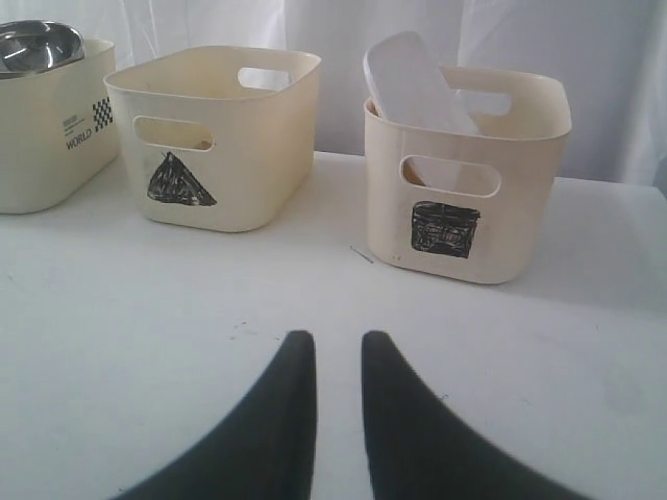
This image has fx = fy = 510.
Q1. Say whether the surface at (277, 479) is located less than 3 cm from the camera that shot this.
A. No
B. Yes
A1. A

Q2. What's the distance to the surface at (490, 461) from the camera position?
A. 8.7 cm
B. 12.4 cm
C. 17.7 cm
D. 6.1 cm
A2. D

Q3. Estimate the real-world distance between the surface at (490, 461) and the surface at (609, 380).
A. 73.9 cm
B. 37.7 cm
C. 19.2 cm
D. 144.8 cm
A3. B

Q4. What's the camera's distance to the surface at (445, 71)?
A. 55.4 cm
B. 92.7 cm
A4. A

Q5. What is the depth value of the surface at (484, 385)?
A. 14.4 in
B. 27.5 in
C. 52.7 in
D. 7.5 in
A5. A

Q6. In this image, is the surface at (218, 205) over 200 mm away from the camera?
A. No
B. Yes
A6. B

